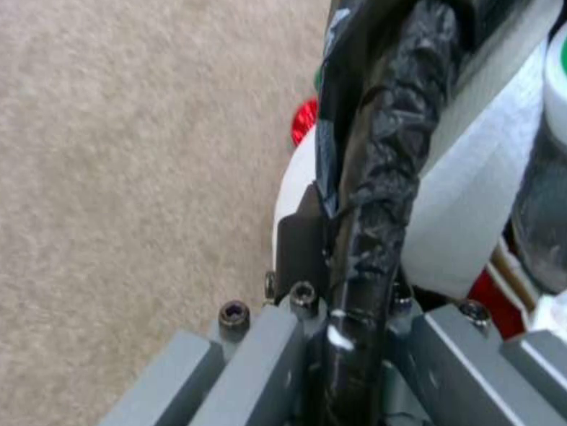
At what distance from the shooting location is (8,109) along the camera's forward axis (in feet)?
1.26

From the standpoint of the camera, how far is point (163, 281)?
0.35 meters

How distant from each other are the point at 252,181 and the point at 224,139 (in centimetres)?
5.7

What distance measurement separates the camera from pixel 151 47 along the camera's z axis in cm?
48.1

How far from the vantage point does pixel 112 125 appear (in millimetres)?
410

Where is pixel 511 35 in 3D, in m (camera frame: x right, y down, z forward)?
(0.064, -0.037, 0.095)

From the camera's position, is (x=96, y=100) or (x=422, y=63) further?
(x=96, y=100)

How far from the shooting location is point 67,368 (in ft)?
0.98

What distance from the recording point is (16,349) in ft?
0.97

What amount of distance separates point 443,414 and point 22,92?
1.560 feet

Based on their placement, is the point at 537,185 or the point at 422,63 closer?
the point at 422,63

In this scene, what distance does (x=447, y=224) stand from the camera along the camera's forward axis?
11.5 cm

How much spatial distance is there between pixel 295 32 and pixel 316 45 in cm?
3.8

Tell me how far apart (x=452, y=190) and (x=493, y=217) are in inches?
0.75

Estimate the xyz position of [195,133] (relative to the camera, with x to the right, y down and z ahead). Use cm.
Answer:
(-10.7, -7.3, 43.9)

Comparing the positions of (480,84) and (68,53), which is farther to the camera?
(68,53)

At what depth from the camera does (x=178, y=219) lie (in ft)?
1.26

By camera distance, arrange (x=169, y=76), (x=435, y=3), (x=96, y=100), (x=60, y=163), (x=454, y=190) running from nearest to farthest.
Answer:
(x=435, y=3) < (x=454, y=190) < (x=60, y=163) < (x=96, y=100) < (x=169, y=76)

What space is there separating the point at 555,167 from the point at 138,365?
1.038ft

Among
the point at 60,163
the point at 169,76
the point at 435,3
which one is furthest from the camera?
the point at 169,76

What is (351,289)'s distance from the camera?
0.267ft

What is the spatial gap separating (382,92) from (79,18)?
0.51m

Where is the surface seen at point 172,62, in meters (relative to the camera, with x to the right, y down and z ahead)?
(-0.149, -0.152, 0.479)
